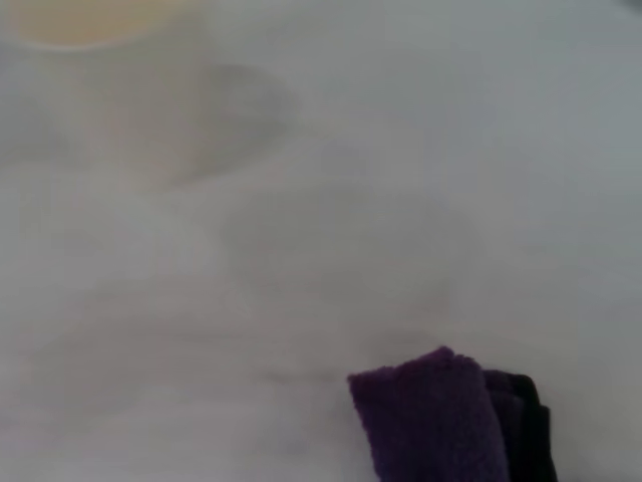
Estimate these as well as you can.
> Check whether the distance from the camera to pixel (x=405, y=95) exceeds 40 cm. True or false?
False
> Check whether the distance from the camera to pixel (x=158, y=465) exceeds 45 cm. True or false?
False
> Check whether the distance from the camera to pixel (x=321, y=77) exceeds 14 cm. True or false?
True
> Check whether the distance from the camera to pixel (x=590, y=182) exceeds 40 cm. True or false?
False
> Check whether the distance from the camera to pixel (x=393, y=52) exceeds 70 cm. True or false?
False
